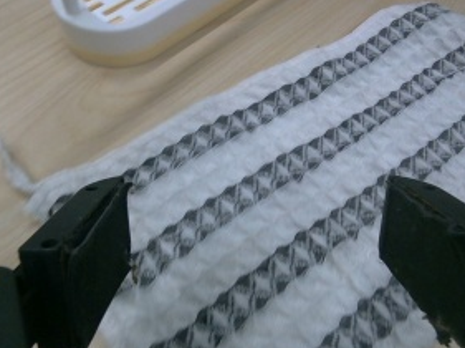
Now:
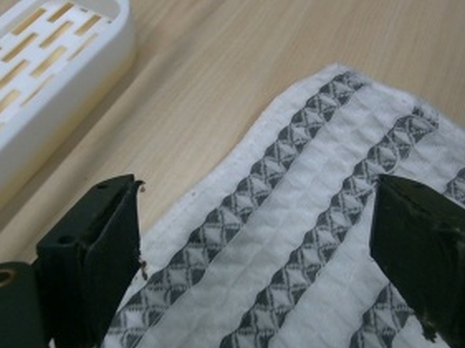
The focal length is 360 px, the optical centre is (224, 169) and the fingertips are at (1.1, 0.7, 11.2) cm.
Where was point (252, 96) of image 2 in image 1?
[359, 14]
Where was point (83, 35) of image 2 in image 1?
out of view
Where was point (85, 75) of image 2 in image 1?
out of view
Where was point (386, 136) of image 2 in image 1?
[462, 47]
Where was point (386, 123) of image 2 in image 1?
[463, 37]
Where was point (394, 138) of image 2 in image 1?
out of view
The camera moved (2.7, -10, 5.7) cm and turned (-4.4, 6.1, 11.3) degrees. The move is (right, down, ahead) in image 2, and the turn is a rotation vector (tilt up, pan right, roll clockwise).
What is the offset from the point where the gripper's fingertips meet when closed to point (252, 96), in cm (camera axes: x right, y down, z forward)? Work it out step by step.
In image 1: (359, 14)
Lens distortion: small
With the camera's turn undone = (359, 14) rotated by (4.4, -6.1, -11.3) degrees = (286, -35)
Shift in y = -35 - 96 = -131 px
Pixels from centre = -35 - 169 = -204 px
Depth = (focal length * move down - pixels from centre * move ahead) / shift = (360 * (-10) - (-204) * 5.7) / (-131) = (-3600 - (-1162.8)) / (-131) = -2437.2 / (-131) = 18.6 cm
Right of the camera = (x - centre x) * depth / focal length = (252 - 224) * 18.6 / 360 = 1.4 cm
Down from the camera = (y - centre y) * depth / focal length = (96 - 169) * 18.6 / 360 = -3.8 cm
Offset = (right, down, depth) - fingertips = (1.4, -3.8, 18.6) - (1.1, 0.7, 11.2) = (0.3, -4.5, 7.4) cm
Would the fingertips close on that exact spot? no
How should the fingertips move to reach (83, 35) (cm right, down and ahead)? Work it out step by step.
In image 1: out of view, so can't triangulate
Depth ≈ 17.5 cm
Right of the camera = (x - centre x) * depth / focal length = (83 - 224) * 17.5 / 360 = -6.9 cm
Down from the camera = (y - centre y) * depth / focal length = (35 - 169) * 17.5 / 360 = -6.5 cm
Offset = (right, down, depth) - fingertips = (-6.9, -6.5, 17.5) - (1.1, 0.7, 11.2) = (-8.0, -7.2, 6.3) cm
Would the fingertips close on that exact spot? no
